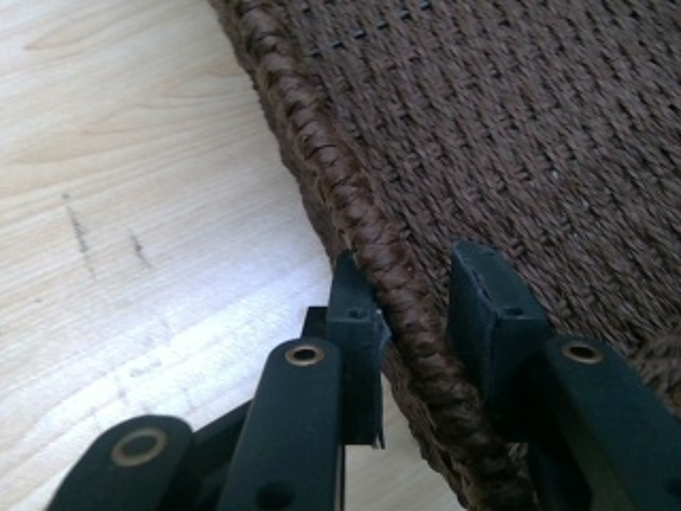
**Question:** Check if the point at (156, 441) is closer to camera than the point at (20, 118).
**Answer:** yes

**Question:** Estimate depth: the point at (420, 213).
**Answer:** roughly 19.4 centimeters

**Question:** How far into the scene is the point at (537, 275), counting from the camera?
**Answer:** roughly 18.7 centimeters

